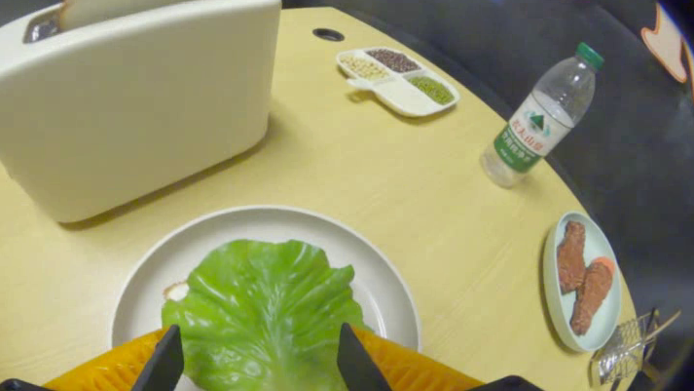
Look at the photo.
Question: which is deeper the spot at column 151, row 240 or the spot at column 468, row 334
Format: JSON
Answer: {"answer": "spot at column 468, row 334"}

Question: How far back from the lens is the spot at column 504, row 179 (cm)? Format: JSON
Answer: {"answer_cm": 35.9}

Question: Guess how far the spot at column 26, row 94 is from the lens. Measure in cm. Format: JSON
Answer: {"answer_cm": 8.4}

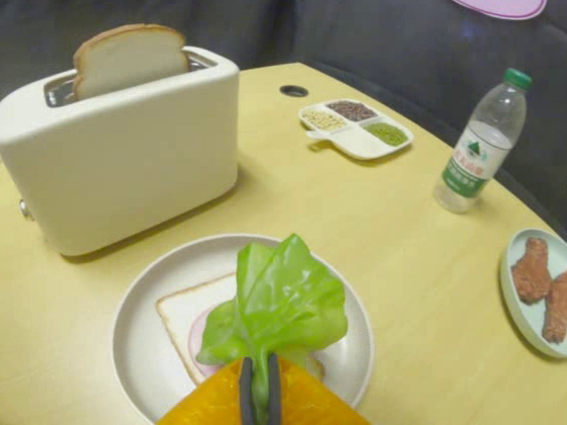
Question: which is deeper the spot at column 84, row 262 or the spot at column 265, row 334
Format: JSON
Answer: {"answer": "spot at column 84, row 262"}

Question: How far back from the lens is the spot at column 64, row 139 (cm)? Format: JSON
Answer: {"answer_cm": 18.6}

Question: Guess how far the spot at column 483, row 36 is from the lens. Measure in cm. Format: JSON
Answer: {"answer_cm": 44.5}

